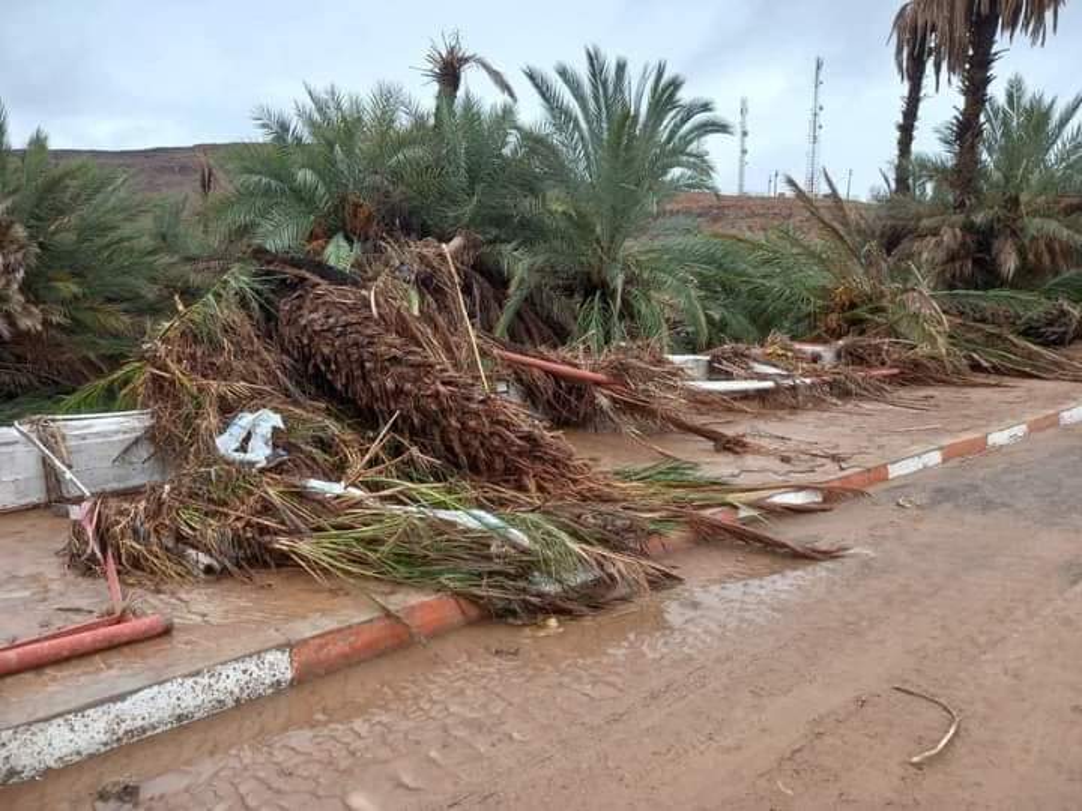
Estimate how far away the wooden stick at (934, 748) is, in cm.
294.0
